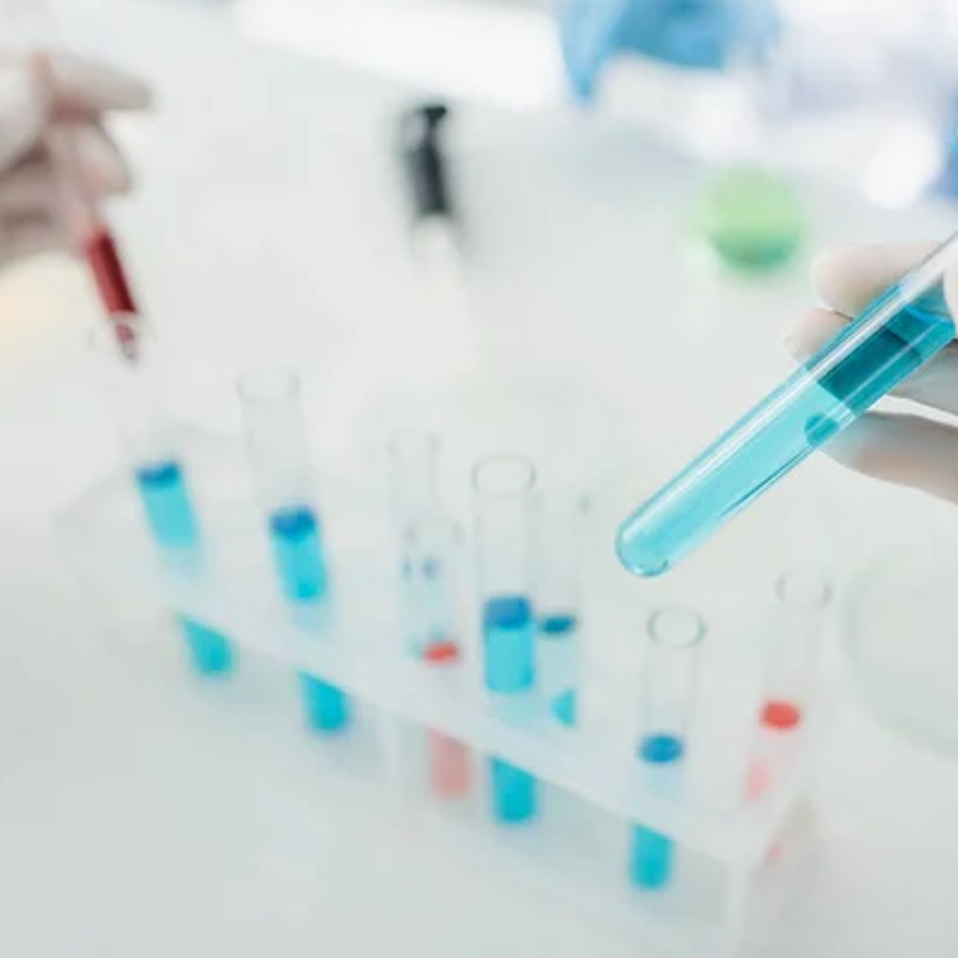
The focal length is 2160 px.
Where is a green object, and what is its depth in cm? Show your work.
Pixel: (750, 219)
Endpoints: (704, 193), (800, 243)
Apparent span = sqrt((800 - 704)^2 + (243 - 193)^2) = 108 px
Real span: about 5.0 cm
Distance = focal length * real span / apparent span = 2160 * 5.0 / 108 = 100.0 cm
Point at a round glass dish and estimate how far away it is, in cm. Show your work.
Pixel: (927, 642)
Endpoints: (925, 543), (930, 750)
Apparent span = sqrt((930 - 925)^2 + (750 - 543)^2) = 207 px
Real span: about 7.9 cm
Distance = focal length * real span / apparent span = 2160 * 7.9 / 207 = 82.4 cm
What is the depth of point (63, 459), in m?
0.889
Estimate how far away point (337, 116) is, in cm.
110.2
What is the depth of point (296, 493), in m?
0.772
